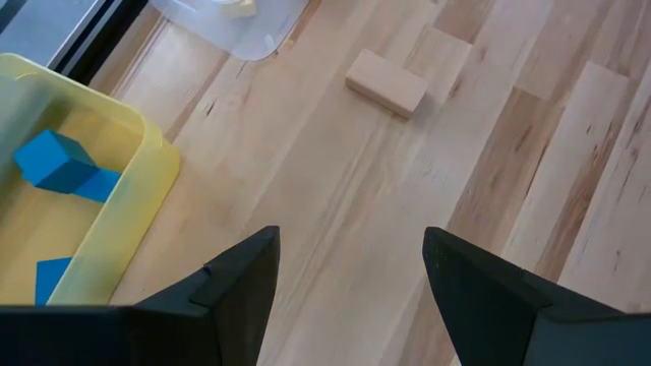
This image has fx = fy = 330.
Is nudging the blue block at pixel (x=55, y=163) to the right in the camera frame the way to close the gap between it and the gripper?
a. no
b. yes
b. yes

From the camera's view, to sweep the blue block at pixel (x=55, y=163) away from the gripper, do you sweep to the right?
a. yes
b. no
b. no

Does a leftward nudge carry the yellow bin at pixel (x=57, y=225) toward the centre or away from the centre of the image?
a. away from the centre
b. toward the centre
a. away from the centre

